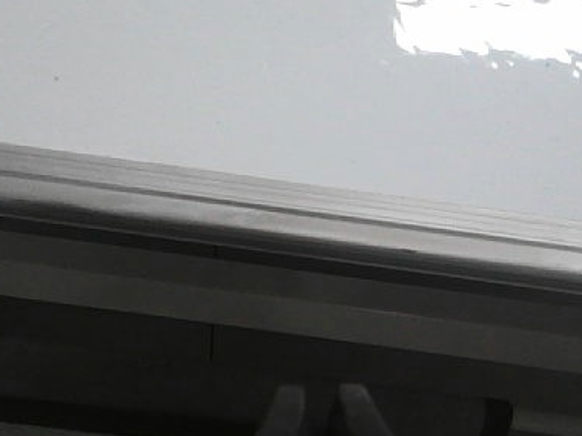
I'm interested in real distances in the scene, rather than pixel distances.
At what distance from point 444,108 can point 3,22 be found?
0.482 ft

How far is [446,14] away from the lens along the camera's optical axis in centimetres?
25.2

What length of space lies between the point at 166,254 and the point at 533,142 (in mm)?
125

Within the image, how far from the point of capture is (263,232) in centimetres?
23.4

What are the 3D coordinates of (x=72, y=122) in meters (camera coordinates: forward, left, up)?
(0.248, 0.070, 0.031)

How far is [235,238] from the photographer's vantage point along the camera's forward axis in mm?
237

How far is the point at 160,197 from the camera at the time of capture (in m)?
0.239

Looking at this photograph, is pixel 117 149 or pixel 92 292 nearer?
pixel 117 149

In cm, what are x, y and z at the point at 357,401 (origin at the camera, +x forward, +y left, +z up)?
(10.5, -0.9, -2.6)

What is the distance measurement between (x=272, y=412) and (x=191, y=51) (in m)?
0.173

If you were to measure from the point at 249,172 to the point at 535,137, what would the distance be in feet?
0.306

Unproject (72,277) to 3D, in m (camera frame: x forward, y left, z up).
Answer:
(0.267, 0.075, -0.021)

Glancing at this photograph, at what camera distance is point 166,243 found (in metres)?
0.244

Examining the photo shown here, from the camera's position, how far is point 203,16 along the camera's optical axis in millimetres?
253

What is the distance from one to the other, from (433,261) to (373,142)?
0.044 metres

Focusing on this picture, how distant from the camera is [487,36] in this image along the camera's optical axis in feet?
0.819

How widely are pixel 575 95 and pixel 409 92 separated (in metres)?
0.054

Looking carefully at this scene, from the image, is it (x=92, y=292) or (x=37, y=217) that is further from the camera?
(x=92, y=292)

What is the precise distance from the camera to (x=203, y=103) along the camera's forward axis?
248 millimetres

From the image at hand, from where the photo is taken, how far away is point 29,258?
26.1 cm

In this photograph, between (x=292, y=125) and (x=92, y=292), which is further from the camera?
(x=92, y=292)
